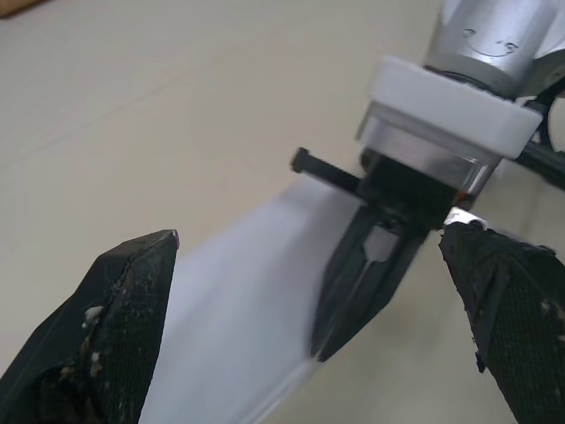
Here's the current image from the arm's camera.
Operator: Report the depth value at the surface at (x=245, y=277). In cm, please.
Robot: 23.0 cm
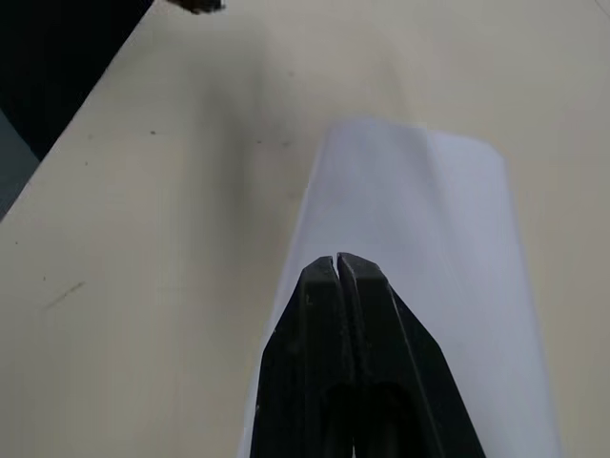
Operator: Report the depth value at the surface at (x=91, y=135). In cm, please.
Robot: 20.7 cm
